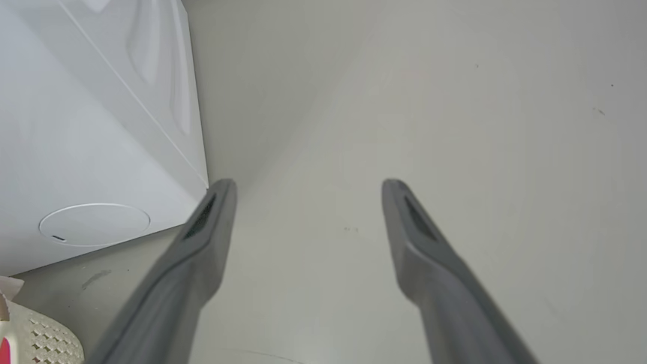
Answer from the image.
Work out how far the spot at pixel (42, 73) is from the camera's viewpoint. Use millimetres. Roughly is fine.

Around 233 mm.

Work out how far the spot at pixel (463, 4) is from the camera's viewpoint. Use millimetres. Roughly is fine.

Around 622 mm.

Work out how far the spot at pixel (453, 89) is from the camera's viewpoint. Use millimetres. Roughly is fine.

Around 540 mm.

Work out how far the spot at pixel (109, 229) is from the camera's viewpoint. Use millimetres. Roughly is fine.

Around 423 mm.

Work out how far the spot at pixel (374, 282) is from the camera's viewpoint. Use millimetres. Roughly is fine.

Around 429 mm.

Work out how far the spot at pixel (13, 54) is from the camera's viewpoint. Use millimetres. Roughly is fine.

Around 216 mm.

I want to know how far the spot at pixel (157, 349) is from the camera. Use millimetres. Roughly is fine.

Around 65 mm.

